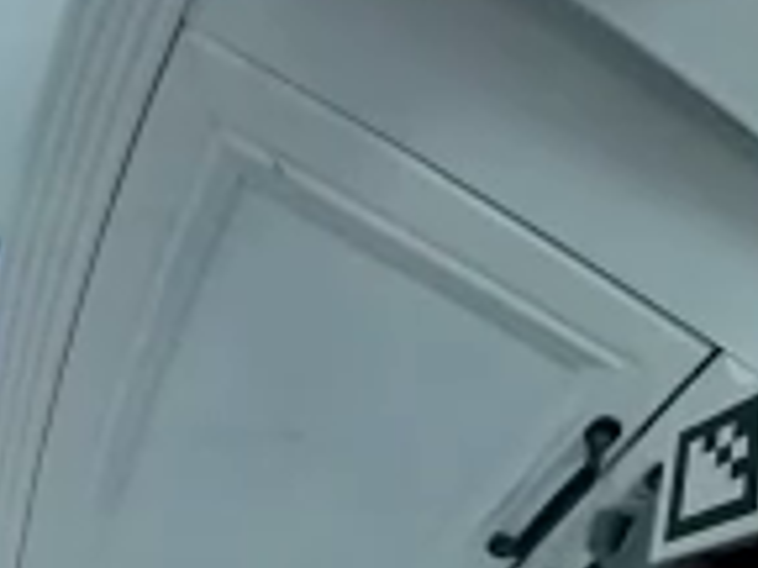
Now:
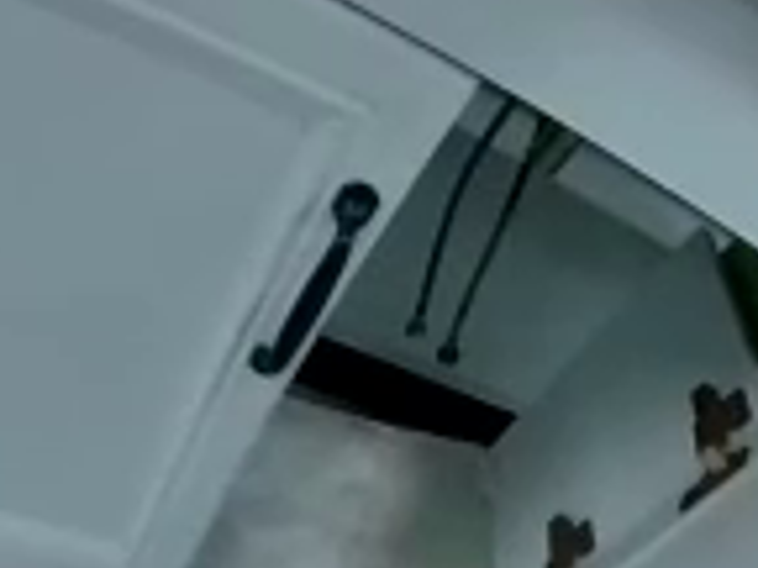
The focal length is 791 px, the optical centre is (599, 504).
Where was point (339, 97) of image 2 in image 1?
[604, 352]
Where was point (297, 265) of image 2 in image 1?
[545, 476]
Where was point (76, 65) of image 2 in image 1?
[397, 307]
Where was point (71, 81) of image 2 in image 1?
[390, 318]
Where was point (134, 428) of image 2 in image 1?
out of view
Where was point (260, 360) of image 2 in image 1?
[498, 546]
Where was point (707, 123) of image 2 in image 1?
out of view
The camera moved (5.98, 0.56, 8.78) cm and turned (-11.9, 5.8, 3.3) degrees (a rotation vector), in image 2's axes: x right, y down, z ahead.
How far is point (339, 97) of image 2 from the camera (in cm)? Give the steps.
Same point in image 1: (604, 352)
Lens distortion: too large to triangulate
Estimated depth ≈ 29.2 cm
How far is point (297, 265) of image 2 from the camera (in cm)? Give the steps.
Same point in image 1: (545, 476)
Lens distortion: too large to triangulate
Estimated depth ≈ 35.0 cm
